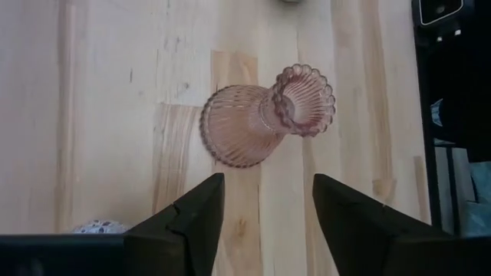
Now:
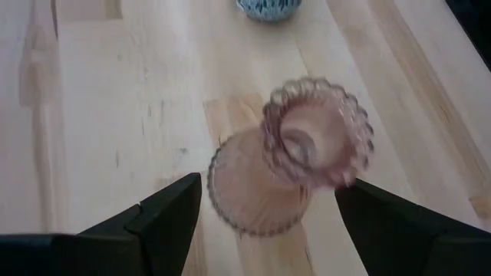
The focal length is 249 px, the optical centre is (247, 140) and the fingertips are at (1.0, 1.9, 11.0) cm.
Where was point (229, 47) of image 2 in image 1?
[243, 9]
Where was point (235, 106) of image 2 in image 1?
[235, 63]
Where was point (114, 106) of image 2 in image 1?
[135, 29]
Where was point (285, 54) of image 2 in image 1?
[286, 32]
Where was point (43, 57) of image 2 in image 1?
out of view
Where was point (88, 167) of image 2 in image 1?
[104, 76]
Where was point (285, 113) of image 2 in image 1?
[287, 83]
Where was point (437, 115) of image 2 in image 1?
[375, 118]
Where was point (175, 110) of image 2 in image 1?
[187, 49]
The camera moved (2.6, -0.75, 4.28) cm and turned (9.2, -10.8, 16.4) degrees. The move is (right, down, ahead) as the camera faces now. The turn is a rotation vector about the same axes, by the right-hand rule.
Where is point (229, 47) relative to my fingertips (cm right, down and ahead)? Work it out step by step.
Same point in image 1: (243, 9)
Lens distortion: small
Corrected for the turn = (243, 9) rotated by (-9.2, 10.8, -16.4) degrees = (259, 55)
Parallax in x = 259 − 229 = 30 px
Pixels from centre = 259 − 247 = 12 px
Depth = (focal length × move right − pixels from centre × move ahead) / parallax = (249 × 2.6 − 12 × 4.28) / 30 = (647.4 − 51.36) / 30 = 596.04 / 30 = 19.9 cm
Right of the camera = (x − centre x) × depth / focal length = (229 − 247) × 19.9 / 249 = -1.4 cm
Down from the camera = (y − centre y) × depth / focal length = (47 − 140) × 19.9 / 249 = -7.4 cm
From the fingertips = (right, down, depth) − fingertips = (-1.4, -7.4, 19.9) − (1.0, 1.9, 11.0) = (-2.4, -9.3, 8.9) cm
If I closed now, would that point be between the fingertips? no
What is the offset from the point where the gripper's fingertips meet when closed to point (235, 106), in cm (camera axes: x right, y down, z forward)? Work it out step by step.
Same point in image 1: (235, 63)
Lens distortion: small
Corrected for the turn = (235, 63) rotated by (-9.2, 10.8, -16.4) degrees = (266, 104)
Parallax in x = 266 − 235 = 31 px
Pixels from centre = 266 − 247 = 19 px
Depth = (focal length × move right − pixels from centre × move ahead) / parallax = (249 × 2.6 − 19 × 4.28) / 31 = (647.4 − 81.32) / 31 = 566.08 / 31 = 18.3 cm
Right of the camera = (x − centre x) × depth / focal length = (235 − 247) × 18.3 / 249 = -0.9 cm
Down from the camera = (y − centre y) × depth / focal length = (106 − 140) × 18.3 / 249 = -2.5 cm
From the fingertips = (right, down, depth) − fingertips = (-0.9, -2.5, 18.3) − (1.0, 1.9, 11.0) = (-1.9, -4.4, 7.3) cm
If I closed now, would that point be between the fingertips? no
